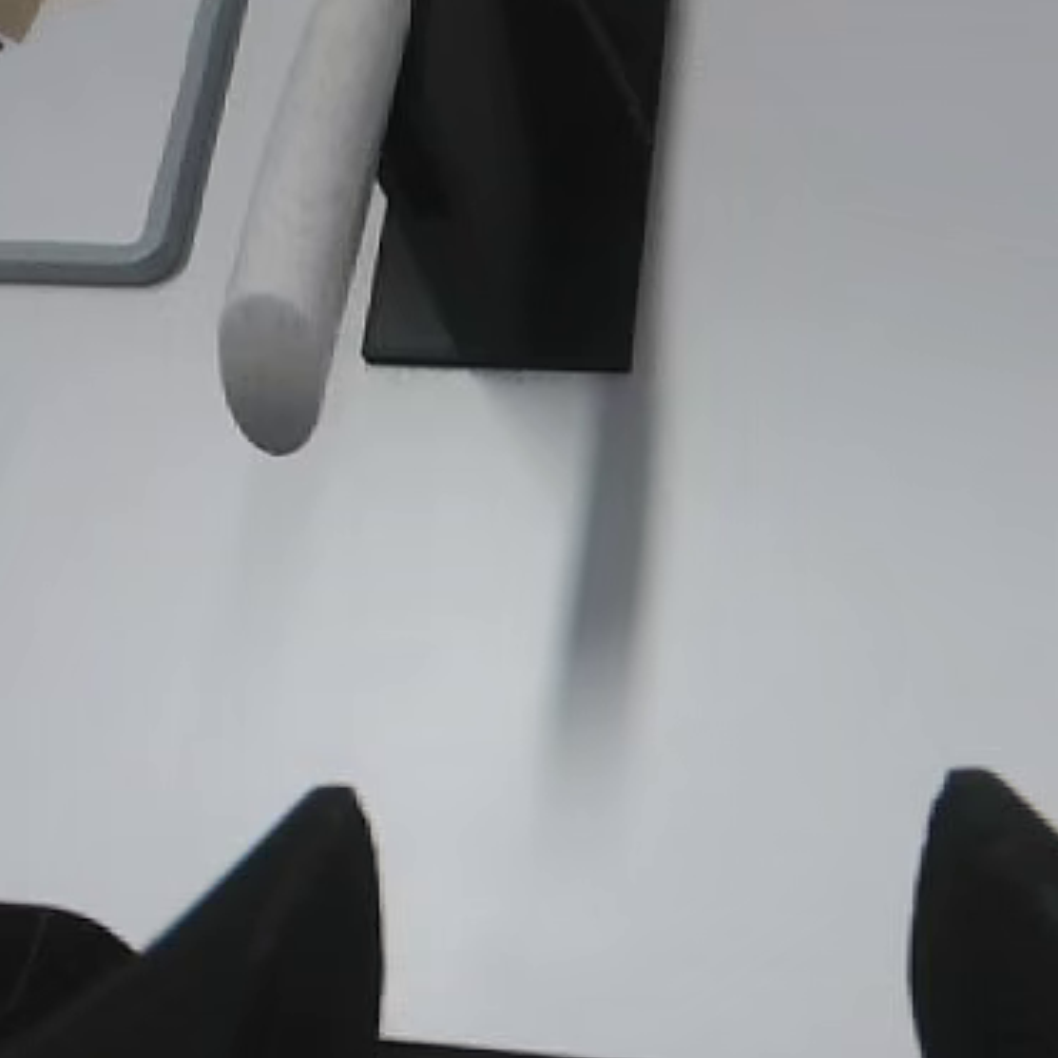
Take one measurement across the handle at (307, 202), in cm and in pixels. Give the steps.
Real size ≈ 1.9 cm
Endpoints: (254, 190), (362, 216)
Apparent size = √((362 − 254)² + (216 − 190)²) = 111 px
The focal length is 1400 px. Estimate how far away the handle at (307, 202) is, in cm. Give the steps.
Distance from the camera = focal length × real size ÷ apparent size = 1400 × 1.9 ÷ 111 = 24.0 cm
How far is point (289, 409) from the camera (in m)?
0.252
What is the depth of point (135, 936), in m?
0.360
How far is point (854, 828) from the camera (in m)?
0.352
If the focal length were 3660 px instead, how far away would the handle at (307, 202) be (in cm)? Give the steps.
Distance from the camera = focal length × real size ÷ apparent size = 3660 × 1.9 ÷ 111 = 62.6 cm
